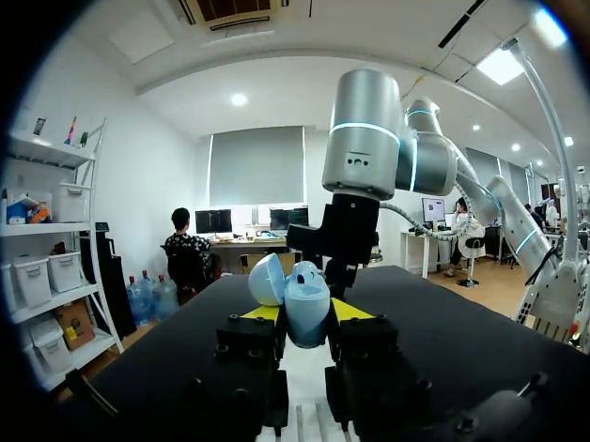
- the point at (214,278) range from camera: 2.22 metres
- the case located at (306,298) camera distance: 0.10 metres
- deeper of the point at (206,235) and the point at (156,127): the point at (206,235)
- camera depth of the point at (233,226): 2.87 metres
